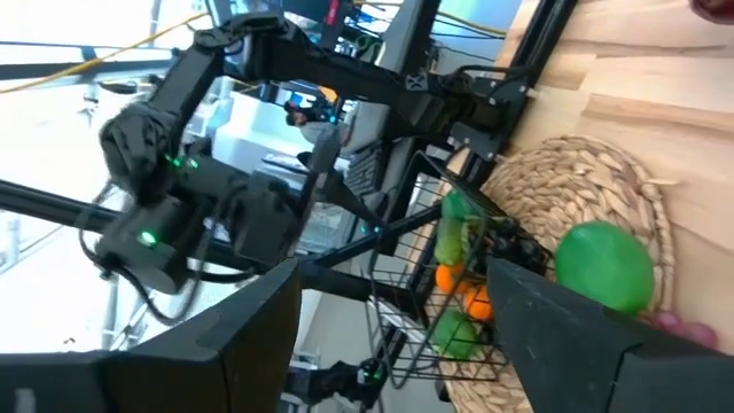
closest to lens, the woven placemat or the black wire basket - the woven placemat
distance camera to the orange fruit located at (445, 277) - 0.45 m
